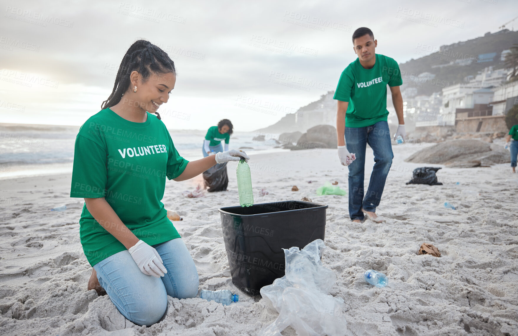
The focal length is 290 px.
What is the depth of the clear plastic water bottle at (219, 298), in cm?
183.5
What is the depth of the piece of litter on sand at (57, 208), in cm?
415.2
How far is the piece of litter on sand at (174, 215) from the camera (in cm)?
362.1
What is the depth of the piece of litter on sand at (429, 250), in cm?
233.2
